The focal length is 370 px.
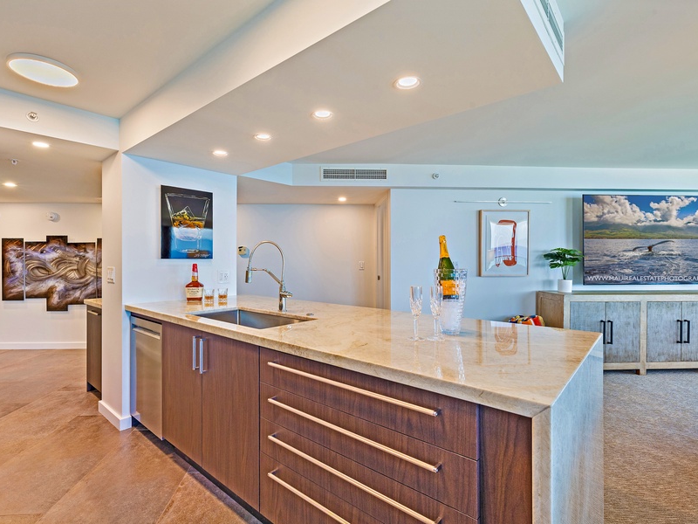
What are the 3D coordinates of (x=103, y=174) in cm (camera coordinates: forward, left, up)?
(287, 192, 68)

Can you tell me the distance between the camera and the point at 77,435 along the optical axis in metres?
2.52

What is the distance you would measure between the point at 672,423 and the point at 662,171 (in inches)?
127

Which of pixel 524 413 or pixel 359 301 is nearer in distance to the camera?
pixel 524 413

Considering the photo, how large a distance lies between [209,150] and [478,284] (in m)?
3.38

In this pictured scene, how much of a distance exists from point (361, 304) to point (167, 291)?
3.19m

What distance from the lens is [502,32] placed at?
1260mm

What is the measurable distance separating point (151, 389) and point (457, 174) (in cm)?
378

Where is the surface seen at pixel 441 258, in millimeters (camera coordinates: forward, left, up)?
(1610, -395, 14)

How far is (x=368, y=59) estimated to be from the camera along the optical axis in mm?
1426

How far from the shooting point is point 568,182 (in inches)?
178

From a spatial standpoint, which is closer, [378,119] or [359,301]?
[378,119]

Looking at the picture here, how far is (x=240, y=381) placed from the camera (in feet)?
5.53

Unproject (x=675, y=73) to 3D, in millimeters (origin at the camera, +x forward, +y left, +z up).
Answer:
(2248, -1937, 1116)

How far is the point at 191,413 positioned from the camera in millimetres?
2010

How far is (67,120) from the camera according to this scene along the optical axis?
7.79ft

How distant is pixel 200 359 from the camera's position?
6.32 ft

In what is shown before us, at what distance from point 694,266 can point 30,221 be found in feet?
28.0

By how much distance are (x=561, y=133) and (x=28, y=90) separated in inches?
154

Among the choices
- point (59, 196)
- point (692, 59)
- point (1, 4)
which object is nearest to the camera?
point (1, 4)

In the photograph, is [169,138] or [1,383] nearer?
[169,138]

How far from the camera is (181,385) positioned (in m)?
2.09

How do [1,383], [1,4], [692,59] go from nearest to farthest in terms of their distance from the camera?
1. [1,4]
2. [692,59]
3. [1,383]
